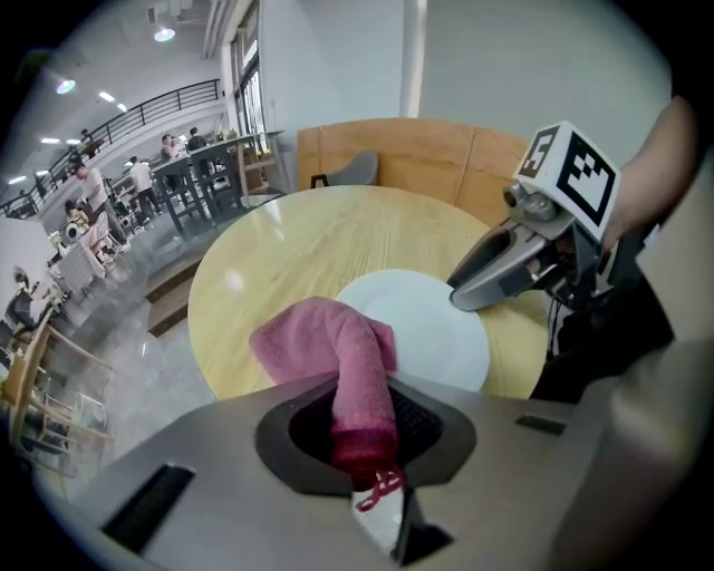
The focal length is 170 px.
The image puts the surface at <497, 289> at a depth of 126 mm.
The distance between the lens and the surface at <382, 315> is 170 mm.
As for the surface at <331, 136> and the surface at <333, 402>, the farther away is the surface at <331, 136>.
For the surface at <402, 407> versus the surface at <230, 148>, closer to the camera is the surface at <402, 407>.
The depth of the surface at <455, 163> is 659 mm.
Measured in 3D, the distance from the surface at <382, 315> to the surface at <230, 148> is 2336 mm.
